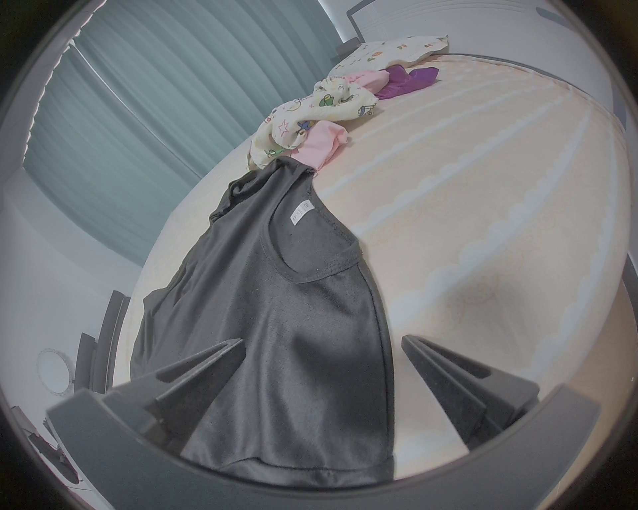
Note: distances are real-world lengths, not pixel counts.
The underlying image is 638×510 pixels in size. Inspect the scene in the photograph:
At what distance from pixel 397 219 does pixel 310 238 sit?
0.081 meters

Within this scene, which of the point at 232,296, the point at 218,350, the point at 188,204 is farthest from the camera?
the point at 188,204

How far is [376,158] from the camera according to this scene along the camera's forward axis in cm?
18.9

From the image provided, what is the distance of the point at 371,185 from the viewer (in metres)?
0.169

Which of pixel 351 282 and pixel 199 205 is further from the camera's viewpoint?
pixel 199 205

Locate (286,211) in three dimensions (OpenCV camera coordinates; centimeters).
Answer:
(-4.1, -5.5, 21.0)

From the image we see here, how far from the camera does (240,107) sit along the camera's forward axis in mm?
1035

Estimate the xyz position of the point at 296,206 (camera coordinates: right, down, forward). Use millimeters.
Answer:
(-28, -61, 208)

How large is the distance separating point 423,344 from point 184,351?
0.258 meters

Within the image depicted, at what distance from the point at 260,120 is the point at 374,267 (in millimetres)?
1630

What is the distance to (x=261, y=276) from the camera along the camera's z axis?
0.541 feet

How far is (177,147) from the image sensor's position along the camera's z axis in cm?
105.3

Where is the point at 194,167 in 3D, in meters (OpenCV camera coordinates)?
(-1.127, -0.800, 1.239)

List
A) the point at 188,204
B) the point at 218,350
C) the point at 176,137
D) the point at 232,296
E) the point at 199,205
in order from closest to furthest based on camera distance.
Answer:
the point at 218,350, the point at 232,296, the point at 199,205, the point at 188,204, the point at 176,137

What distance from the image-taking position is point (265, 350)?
0.380 ft

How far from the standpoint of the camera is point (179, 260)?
0.359 meters

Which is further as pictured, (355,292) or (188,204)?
(188,204)

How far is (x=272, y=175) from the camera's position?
0.250 meters

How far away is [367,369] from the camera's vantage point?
3.32 inches

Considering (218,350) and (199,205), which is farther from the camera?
(199,205)

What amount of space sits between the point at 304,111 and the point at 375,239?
23.5 centimetres

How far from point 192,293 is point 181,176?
5.587 ft

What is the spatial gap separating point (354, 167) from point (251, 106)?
4.941ft
